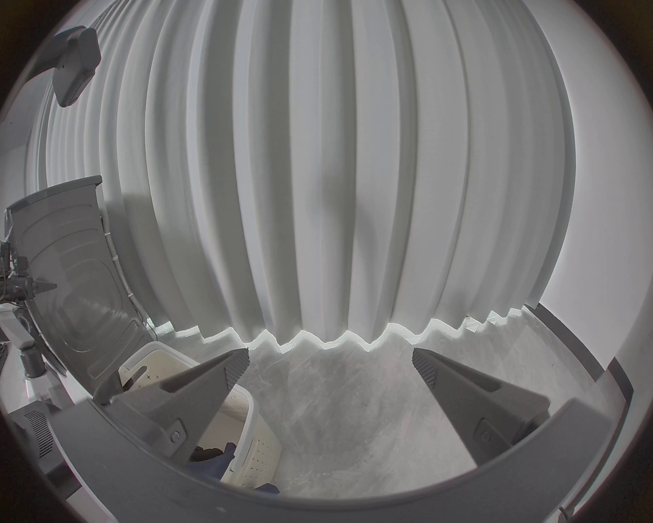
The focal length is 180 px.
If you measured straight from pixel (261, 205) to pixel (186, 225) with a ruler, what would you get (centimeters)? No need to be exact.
It's about 35cm.

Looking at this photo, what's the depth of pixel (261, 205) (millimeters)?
It's about 494mm away.

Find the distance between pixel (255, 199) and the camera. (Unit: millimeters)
It's roughly 479mm from the lens.

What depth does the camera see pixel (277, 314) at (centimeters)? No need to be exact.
That's 67cm.

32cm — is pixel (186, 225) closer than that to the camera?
No

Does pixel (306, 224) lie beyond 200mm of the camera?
Yes

